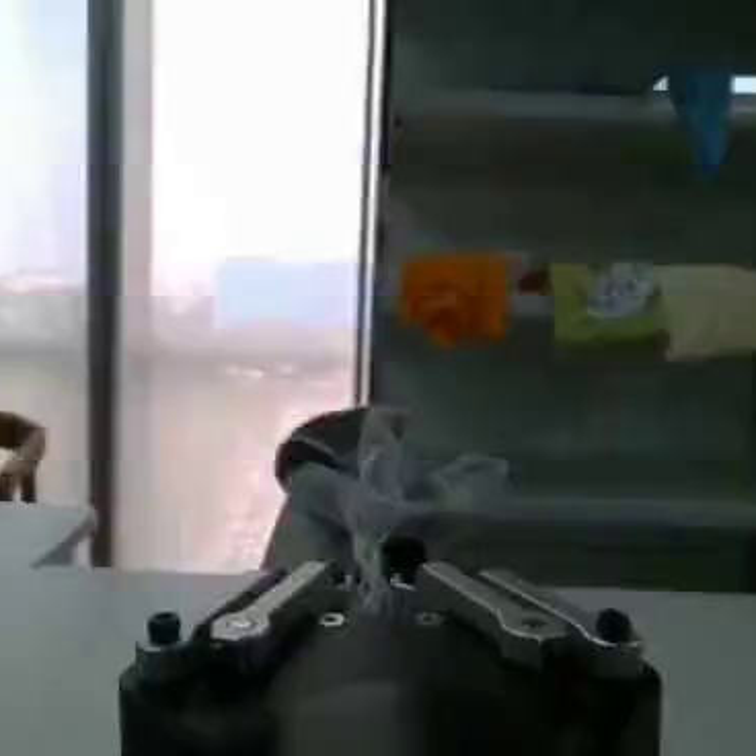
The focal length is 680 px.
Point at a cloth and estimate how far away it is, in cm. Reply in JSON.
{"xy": [720, 305], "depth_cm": 115.8}
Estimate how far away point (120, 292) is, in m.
1.791
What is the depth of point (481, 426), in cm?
156.5
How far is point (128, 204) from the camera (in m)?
1.762
